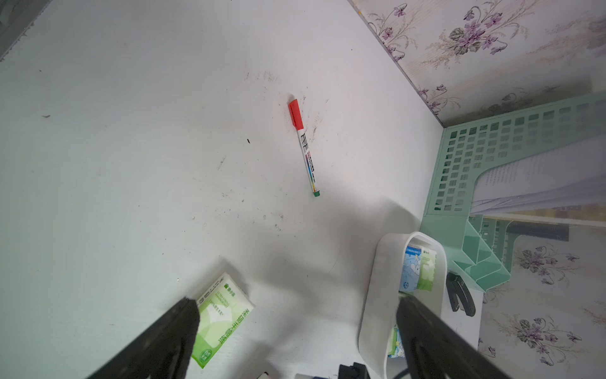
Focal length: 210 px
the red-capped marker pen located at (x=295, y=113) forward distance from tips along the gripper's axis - 27.0 cm
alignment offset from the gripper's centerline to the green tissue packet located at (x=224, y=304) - 8.4 cm to the left and 13.0 cm down
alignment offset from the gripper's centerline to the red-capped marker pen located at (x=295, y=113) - 0.5 cm to the left and 3.5 cm up
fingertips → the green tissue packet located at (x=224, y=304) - 18.2 cm
